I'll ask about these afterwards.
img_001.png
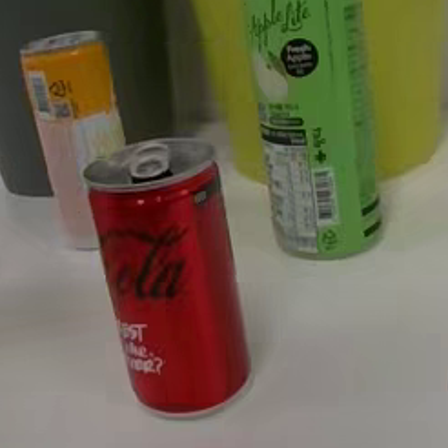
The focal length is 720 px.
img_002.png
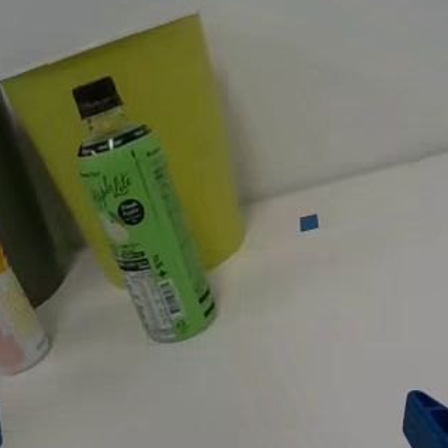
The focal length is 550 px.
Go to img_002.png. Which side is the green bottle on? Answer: Left
